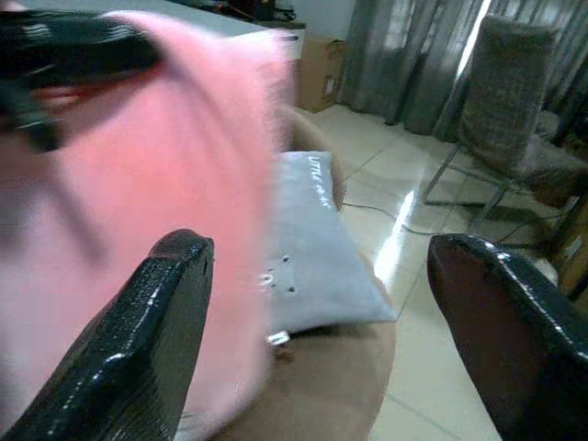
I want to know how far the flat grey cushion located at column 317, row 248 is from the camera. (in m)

0.591 m

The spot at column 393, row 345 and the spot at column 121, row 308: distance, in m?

0.663 m

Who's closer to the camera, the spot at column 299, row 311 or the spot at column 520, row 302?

the spot at column 520, row 302

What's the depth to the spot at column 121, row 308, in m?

0.065 m

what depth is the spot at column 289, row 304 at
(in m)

0.535 m

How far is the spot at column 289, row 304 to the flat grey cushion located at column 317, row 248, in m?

0.104 m

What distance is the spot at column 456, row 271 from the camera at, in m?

0.090 m

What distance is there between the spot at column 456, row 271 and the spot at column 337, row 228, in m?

0.554 m

